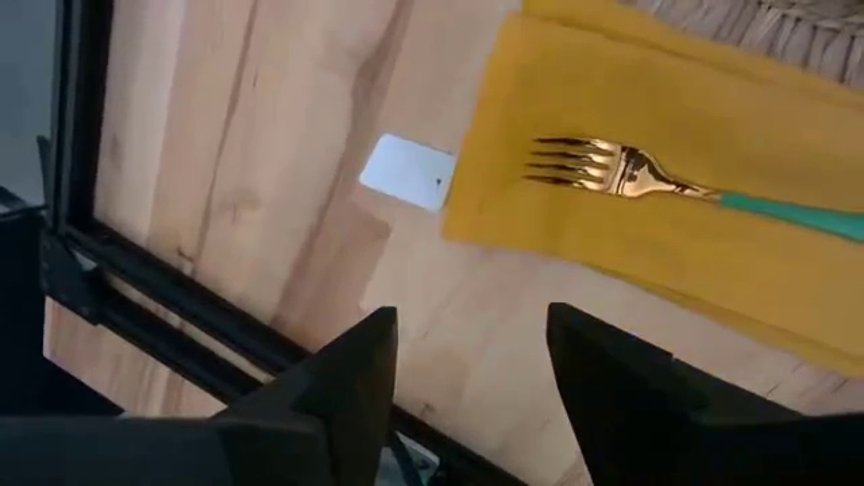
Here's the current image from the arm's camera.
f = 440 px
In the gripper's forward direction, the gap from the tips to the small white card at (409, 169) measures 16.2cm.
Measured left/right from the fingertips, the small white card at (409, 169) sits 2.6cm to the left.
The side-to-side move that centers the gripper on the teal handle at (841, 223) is 17.2cm to the right.
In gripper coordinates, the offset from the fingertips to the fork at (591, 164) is 6.7cm to the right, 2.0cm up and 12.0cm forward.
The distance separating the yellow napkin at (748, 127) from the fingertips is 16.5cm.
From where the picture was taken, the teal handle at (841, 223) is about 19.5cm away.
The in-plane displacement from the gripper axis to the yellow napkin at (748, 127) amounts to 12.6cm to the right and 4.0cm up.
